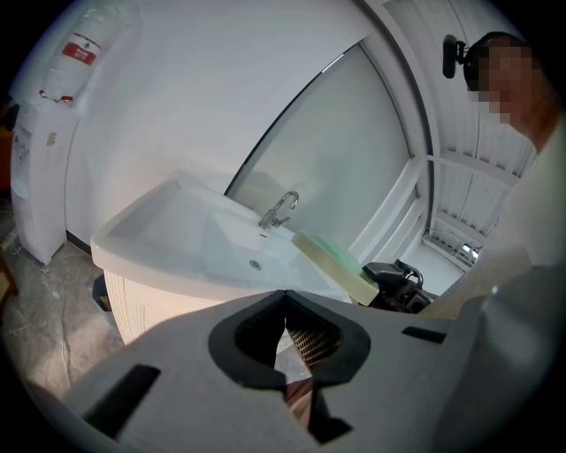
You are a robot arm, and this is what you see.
Estimate the extra distance from the camera to the soap dish seen at (332, 263) compared with the surface at (297, 336). Use cm. A rough figure will do. Spell it out. Answer: six centimetres
the depth at the sink seen at (178, 222) (cm)? A rough figure will do. Spell it out. Answer: thirty-two centimetres
Next: depth of the surface at (186, 148) minus depth of the surface at (167, 249). Use cm. A rough figure will do. Spell it out. Answer: twenty-three centimetres
Which is the more faraway one, the surface at (162, 221) or the surface at (352, 179)? Answer: the surface at (352, 179)
Judge whether the surface at (233, 133) lies more than 32 centimetres away from the camera. (yes/no) Answer: yes
Measure the straight-line distance from the surface at (352, 179) to the sink seen at (178, 222). Use cm. A rough figure will do. Spell it out. Answer: one hundred twenty-five centimetres
Where along the depth axis is the surface at (338, 196), counting from the camera (cm)? A rough figure will do. Spell it out. Answer: one hundred ten centimetres
